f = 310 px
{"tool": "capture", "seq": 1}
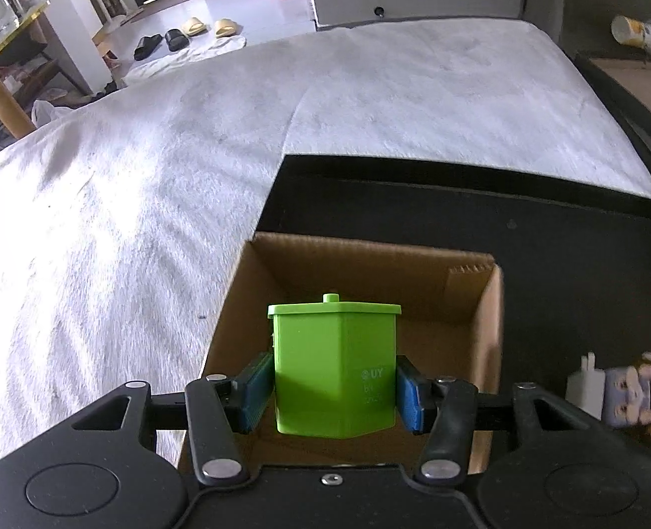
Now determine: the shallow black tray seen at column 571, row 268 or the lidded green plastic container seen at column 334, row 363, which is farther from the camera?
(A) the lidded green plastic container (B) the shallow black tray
B
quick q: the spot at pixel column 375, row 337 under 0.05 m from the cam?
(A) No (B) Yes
A
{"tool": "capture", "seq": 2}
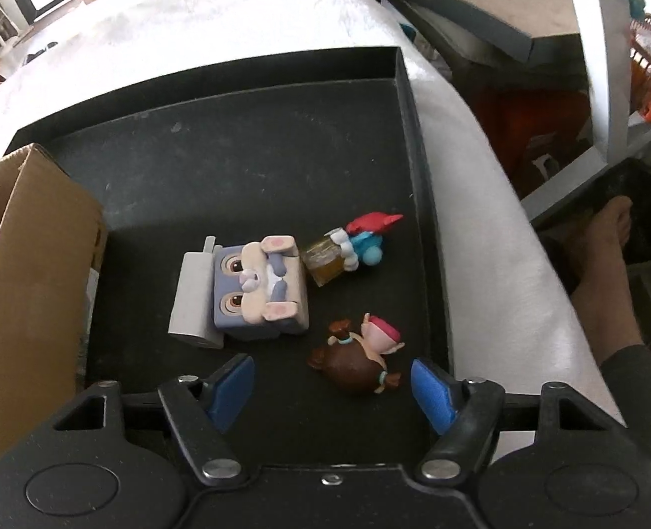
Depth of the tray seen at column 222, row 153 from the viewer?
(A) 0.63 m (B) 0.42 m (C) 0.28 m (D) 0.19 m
D
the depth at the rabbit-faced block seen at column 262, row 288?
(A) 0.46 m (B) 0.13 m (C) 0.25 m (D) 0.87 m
B
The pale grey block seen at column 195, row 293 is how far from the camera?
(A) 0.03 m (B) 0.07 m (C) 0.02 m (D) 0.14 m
D
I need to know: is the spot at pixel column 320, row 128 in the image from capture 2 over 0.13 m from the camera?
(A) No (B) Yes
B
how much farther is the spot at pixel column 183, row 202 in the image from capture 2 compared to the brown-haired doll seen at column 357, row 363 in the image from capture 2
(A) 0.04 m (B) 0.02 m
A
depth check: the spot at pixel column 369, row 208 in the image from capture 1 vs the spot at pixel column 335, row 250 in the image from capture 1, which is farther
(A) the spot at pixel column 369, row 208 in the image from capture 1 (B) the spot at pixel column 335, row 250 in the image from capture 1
A
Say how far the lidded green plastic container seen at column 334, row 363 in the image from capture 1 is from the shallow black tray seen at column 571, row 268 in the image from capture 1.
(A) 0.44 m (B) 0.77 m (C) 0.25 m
C
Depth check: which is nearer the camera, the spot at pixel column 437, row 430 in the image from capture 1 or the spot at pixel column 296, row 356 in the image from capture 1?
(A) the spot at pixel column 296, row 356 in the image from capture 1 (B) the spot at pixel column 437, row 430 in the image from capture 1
B
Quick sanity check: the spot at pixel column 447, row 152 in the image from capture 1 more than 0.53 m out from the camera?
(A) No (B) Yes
A
